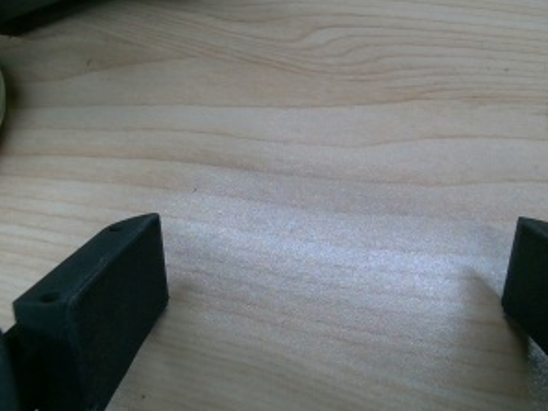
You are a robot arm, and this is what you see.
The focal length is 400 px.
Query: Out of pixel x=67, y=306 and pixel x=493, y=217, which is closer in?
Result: pixel x=67, y=306
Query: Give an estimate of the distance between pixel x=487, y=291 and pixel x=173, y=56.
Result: roughly 8.3 centimetres
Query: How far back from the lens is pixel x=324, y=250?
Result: roughly 6.9 centimetres
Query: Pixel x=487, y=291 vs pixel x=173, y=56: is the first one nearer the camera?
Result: yes
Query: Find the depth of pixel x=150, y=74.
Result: roughly 9.3 centimetres
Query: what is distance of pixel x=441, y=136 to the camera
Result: roughly 8.1 centimetres
